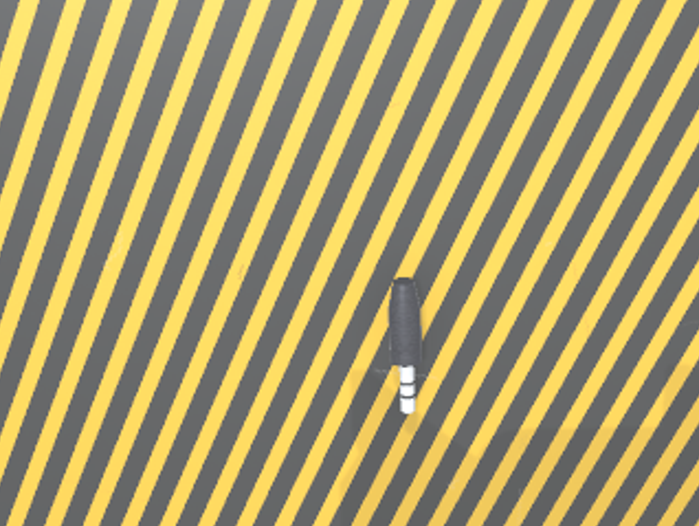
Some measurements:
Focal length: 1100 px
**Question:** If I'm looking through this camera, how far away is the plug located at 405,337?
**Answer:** Approx. 258 millimetres.

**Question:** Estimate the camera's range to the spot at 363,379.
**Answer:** Approx. 271 millimetres.

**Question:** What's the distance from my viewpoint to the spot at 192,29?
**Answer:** Approx. 244 millimetres.

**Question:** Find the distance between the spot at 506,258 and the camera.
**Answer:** Approx. 259 millimetres.

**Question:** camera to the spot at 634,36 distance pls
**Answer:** Approx. 239 millimetres.

